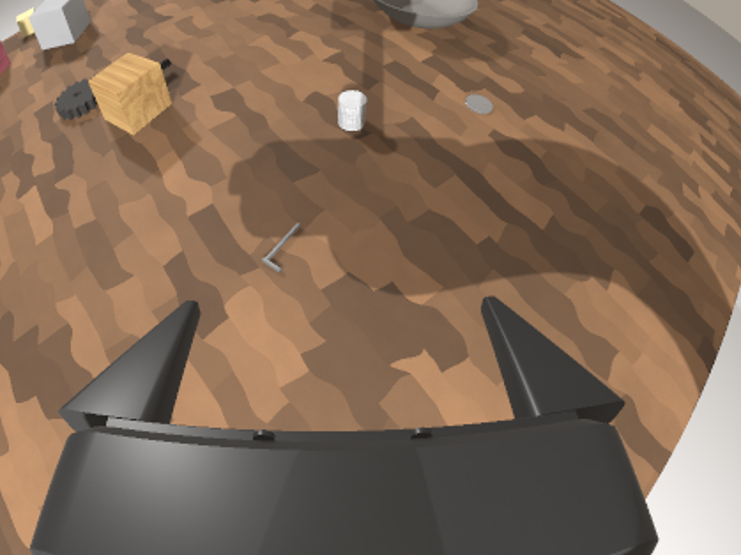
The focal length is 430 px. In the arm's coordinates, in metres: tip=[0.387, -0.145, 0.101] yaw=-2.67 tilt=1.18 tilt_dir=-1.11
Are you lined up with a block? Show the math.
Block: at (131, 92)
Going straight down, the gripper lands at: (335, 380)
Gap right in the picture: about -0.158 m
Gap up in the picture: about 0.201 m
Picture right, in the arm's axes = (cos(yaw), sin(yaw)) = (cos(-2.67), sin(-2.67)) = (-0.891, -0.454)
Picture up, in the arm's axes = (-sin(yaw), cos(yaw)) = (0.454, -0.891)
Move = gap right * picture right + gap up * picture up = -0.158 * (-0.891, -0.454) + 0.201 * (0.454, -0.891) = (0.232, -0.107) m
Target = tip + move = (0.387, -0.145) + (0.232, -0.107) = (0.619, -0.252) m
Length of the move = sqrt(0.232^2 + (-0.107)^2) = 0.255 m
Lined up (within 0.02 m)? 0.255 >= 0.02, so no
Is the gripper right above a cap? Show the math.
Cap: at (351, 110)
Going straight down, the gripper lands at: (335, 380)
Gap right in the picture: about 0.012 m
Gap up in the picture: about 0.189 m
Picture right, in the arm's axes = (cos(yaw), sin(yaw)) = (cos(-2.67), sin(-2.67)) = (-0.891, -0.454)
Picture up, in the arm's axes = (-sin(yaw), cos(yaw)) = (0.454, -0.891)
Move = gap right * picture right + gap up * picture up = 0.012 * (-0.891, -0.454) + 0.189 * (0.454, -0.891) = (0.075, -0.174) m
Target = tip + move = (0.387, -0.145) + (0.075, -0.174) = (0.462, -0.319) m
Length of the move = sqrt(0.075^2 + (-0.174)^2) = 0.189 m
Lined up (within 0.02 m)? 0.189 >= 0.02, so no
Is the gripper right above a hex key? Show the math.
Hex key: at (267, 258)
Going straight down, the gripper lands at: (335, 380)
Gap right in the picture: about -0.040 m
Gap up in the picture: about 0.073 m
Picture right, in the arm's axes = (cos(yaw), sin(yaw)) = (cos(-2.67), sin(-2.67)) = (-0.891, -0.454)
Picture up, in the arm's axes = (-sin(yaw), cos(yaw)) = (0.454, -0.891)
Move = gap right * picture right + gap up * picture up = -0.040 * (-0.891, -0.454) + 0.073 * (0.454, -0.891) = (0.069, -0.047) m
Target = tip + move = (0.387, -0.145) + (0.069, -0.047) = (0.456, -0.192) m
Length of the move = sqrt(0.069^2 + (-0.047)^2) = 0.083 m
Lined up (within 0.02 m)? 0.083 >= 0.02, so no
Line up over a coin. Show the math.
Coin: at (478, 103)
Going straight down, the gripper lands at: (335, 380)
Gap right in the picture: about 0.125 m
Gap up in the picture: about 0.230 m
Picture right, in the arm's axes = (cos(yaw), sin(yaw)) = (cos(-2.67), sin(-2.67)) = (-0.891, -0.454)
Picture up, in the arm's axes = (-sin(yaw), cos(yaw)) = (0.454, -0.891)
Move = gap right * picture right + gap up * picture up = 0.125 * (-0.891, -0.454) + 0.230 * (0.454, -0.891) = (-0.007, -0.262) m
Target = tip + move = (0.387, -0.145) + (-0.007, -0.262) = (0.380, -0.407) m
Length of the move = sqrt((-0.007)^2 + (-0.262)^2) = 0.262 m
Lined up before moving (within 0.02 m)? 0.262 >= 0.02, so no
